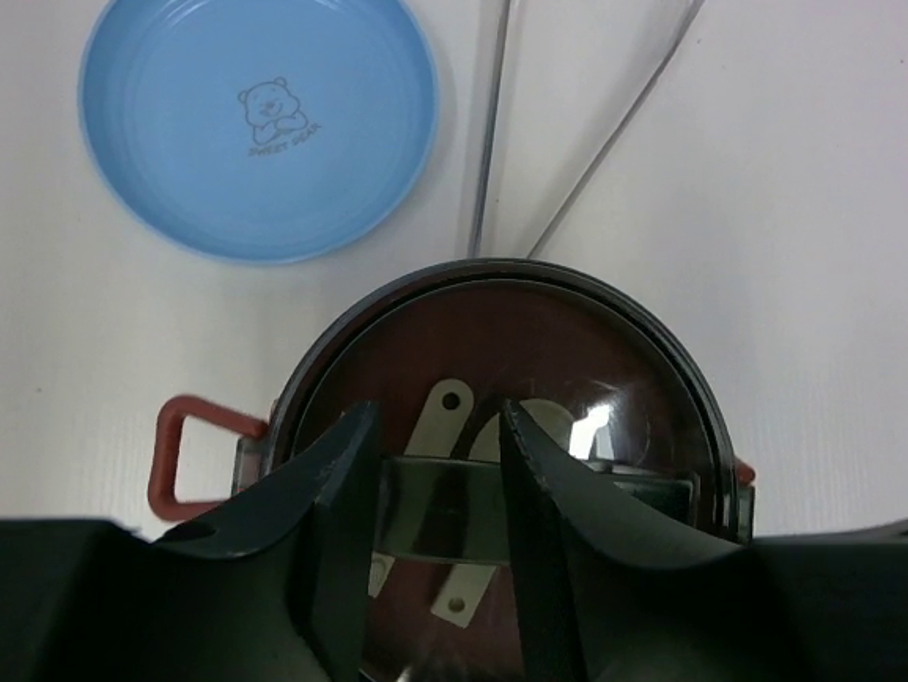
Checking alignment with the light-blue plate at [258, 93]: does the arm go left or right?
left

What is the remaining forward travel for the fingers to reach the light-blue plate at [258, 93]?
264 millimetres

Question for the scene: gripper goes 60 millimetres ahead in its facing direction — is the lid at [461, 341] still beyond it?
no

